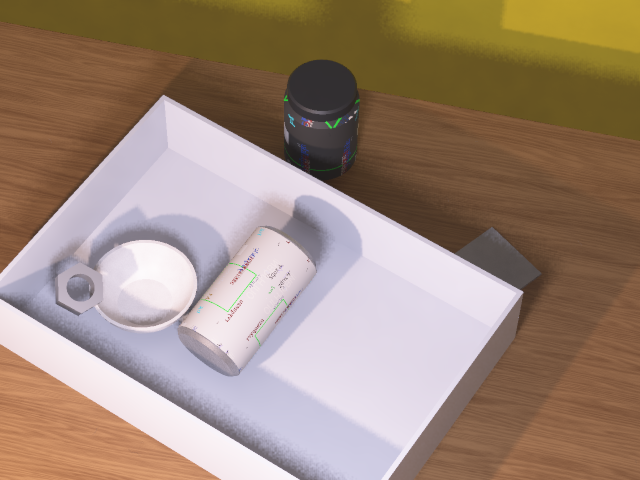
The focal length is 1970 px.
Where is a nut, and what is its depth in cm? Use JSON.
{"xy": [90, 278], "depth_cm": 169.8}
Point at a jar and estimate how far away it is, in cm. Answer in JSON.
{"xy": [321, 119], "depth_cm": 175.6}
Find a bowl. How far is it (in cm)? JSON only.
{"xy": [145, 286], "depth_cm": 175.8}
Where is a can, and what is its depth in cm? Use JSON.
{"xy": [247, 300], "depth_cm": 167.1}
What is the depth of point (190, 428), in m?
1.619
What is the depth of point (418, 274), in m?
1.752
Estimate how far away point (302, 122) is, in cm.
176.6
